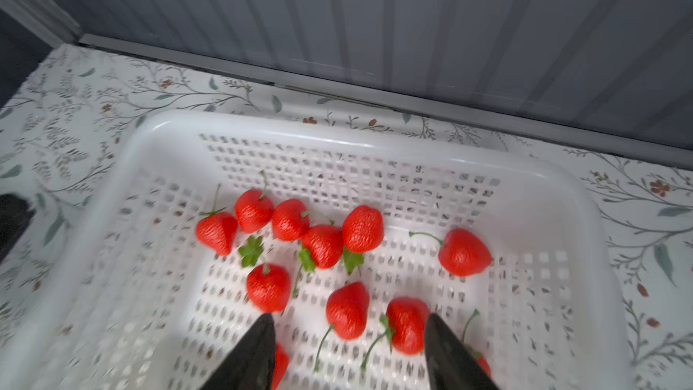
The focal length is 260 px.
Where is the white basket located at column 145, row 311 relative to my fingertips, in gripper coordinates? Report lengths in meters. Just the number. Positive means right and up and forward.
(-0.177, -0.105, 0.088)
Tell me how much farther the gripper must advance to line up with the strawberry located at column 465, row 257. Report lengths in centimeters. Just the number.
10.7
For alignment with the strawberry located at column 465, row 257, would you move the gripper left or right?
right
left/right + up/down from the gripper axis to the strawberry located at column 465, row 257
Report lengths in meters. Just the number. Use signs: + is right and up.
(0.094, -0.064)
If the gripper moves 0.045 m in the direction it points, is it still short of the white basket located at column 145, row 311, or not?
Yes.
